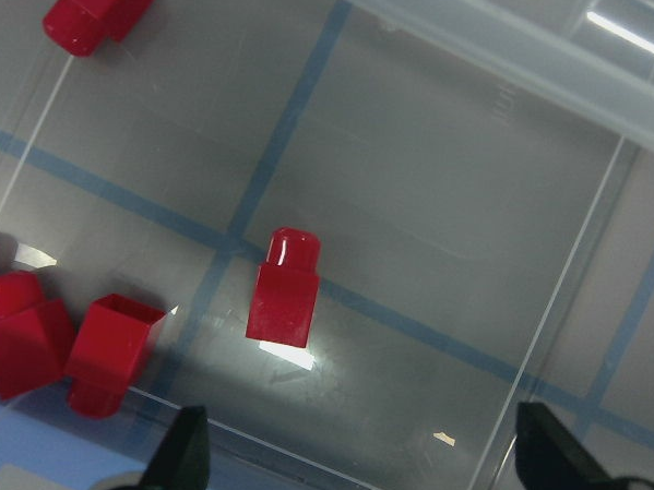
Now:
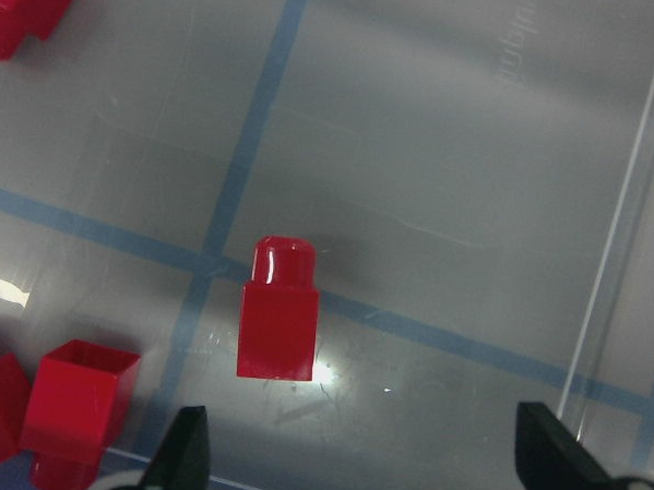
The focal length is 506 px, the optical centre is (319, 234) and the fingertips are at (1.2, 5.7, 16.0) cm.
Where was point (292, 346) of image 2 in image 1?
[292, 319]
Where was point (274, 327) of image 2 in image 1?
[280, 301]
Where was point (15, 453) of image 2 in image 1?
[59, 377]
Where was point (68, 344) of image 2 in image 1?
[108, 296]
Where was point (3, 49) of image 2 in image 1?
[86, 48]
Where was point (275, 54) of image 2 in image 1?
[307, 74]
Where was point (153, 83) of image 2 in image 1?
[203, 87]
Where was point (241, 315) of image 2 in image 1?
[255, 289]
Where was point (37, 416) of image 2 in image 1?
[82, 350]
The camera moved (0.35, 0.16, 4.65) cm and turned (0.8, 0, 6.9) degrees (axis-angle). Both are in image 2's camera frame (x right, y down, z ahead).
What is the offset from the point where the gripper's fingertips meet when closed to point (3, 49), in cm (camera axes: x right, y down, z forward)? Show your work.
Match in image 1: (86, 48)
Lens distortion: small
With the camera's turn undone = (86, 48) rotated by (-0.8, 0, -6.9) degrees = (67, 85)
Shift in x = 67 - 3 = 64 px
Pixels from centre = 67 - 319 = -252 px
Depth = (focal length * move right - pixels from centre * move ahead) / shift = (506 * 0.35 - (-252) * 4.65) / 64 = (177.1 - (-1171.8)) / 64 = 1348.9 / 64 = 21.1 cm
Right of the camera = (x - centre x) * depth / focal length = (3 - 319) * 21.1 / 506 = -13.2 cm
Down from the camera = (y - centre y) * depth / focal length = (49 - 234) * 21.1 / 506 = -7.7 cm
From the fingertips = (right, down, depth) - fingertips = (-13.2, -7.7, 21.1) - (1.2, 5.7, 16.0) = (-14.4, -13.4, 5.1) cm
Is that point where the fingertips would close? no
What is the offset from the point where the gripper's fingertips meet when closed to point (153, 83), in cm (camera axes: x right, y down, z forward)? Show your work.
Match in image 1: (203, 87)
Lens distortion: small
With the camera's turn undone = (203, 87) rotated by (-0.8, 0, -6.9) degrees = (187, 110)
Shift in x = 187 - 153 = 34 px
Pixels from centre = 187 - 319 = -132 px
Depth = (focal length * move right - pixels from centre * move ahead) / shift = (506 * 0.35 - (-132) * 4.65) / 34 = (177.1 - (-613.8)) / 34 = 790.9 / 34 = 23.3 cm
Right of the camera = (x - centre x) * depth / focal length = (153 - 319) * 23.3 / 506 = -7.6 cm
Down from the camera = (y - centre y) * depth / focal length = (83 - 234) * 23.3 / 506 = -7.0 cm
From the fingertips = (right, down, depth) - fingertips = (-7.6, -7.0, 23.3) - (1.2, 5.7, 16.0) = (-8.8, -12.7, 7.3) cm
Is that point where the fingertips would close? no
